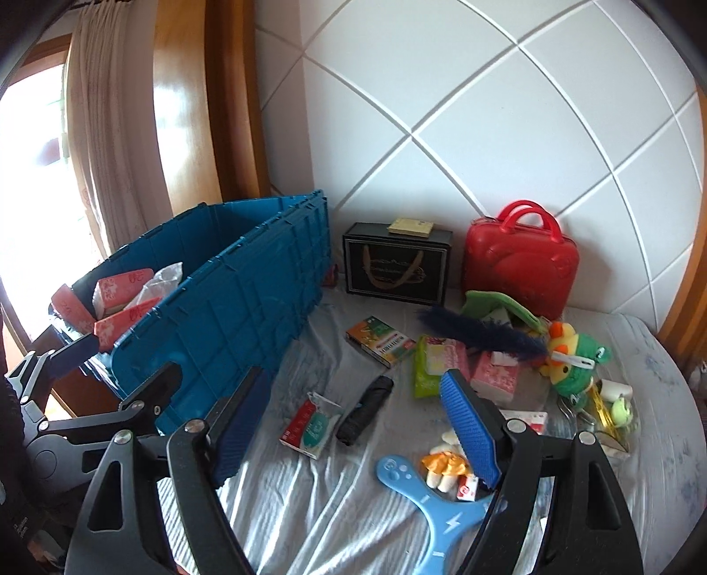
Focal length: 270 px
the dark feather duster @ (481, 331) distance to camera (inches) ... 19.7
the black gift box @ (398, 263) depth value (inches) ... 26.3
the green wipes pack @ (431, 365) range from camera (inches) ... 19.3
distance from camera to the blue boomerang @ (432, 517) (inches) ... 11.0
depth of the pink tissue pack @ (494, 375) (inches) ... 17.0
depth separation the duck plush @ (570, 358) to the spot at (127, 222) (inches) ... 27.3
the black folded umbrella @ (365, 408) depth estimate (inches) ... 17.1
